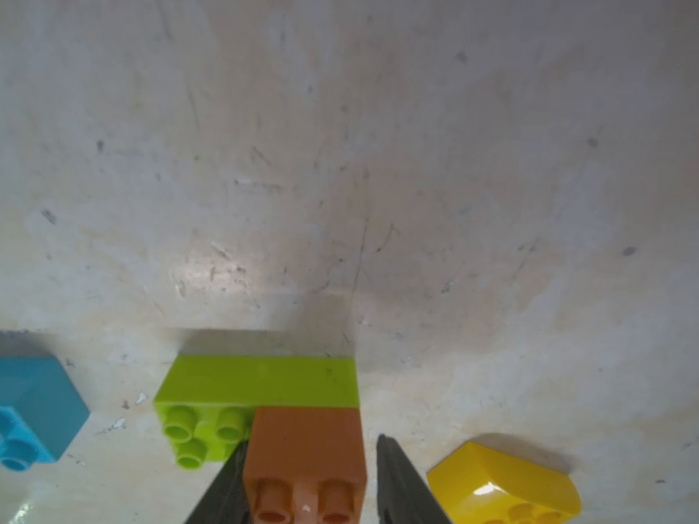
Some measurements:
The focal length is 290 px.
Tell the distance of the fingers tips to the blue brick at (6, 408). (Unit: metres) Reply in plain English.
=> Straight-line range from the fingertips to the blue brick at (6, 408): 0.102 metres.
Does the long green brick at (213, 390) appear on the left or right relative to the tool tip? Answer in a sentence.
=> For alignment with the long green brick at (213, 390), the direction of travel is left.
